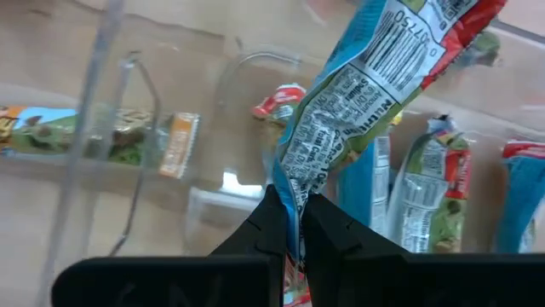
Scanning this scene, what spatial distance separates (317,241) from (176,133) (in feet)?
0.415

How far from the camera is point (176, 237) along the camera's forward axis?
0.183 m

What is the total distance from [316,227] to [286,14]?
137 millimetres

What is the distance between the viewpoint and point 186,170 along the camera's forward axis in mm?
179

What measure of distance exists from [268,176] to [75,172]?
0.123 metres

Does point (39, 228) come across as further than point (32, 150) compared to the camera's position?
Yes

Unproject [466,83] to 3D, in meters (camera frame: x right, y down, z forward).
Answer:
(0.123, -0.043, 0.174)

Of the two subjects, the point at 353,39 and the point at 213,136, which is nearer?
the point at 353,39

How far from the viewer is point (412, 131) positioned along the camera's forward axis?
0.177 metres

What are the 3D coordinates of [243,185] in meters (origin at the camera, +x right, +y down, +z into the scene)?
(-0.018, 0.022, 0.180)

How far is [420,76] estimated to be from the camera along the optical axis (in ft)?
0.251

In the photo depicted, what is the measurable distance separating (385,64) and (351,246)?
0.049m

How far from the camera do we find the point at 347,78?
7.9 cm

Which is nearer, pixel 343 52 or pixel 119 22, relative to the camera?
pixel 343 52

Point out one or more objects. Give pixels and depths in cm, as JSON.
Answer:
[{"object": "granola bar", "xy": [375, 81], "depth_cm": 7.8}]

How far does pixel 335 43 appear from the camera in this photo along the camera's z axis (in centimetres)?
16.9

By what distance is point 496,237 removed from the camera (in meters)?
0.167

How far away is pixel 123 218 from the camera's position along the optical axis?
0.595 ft
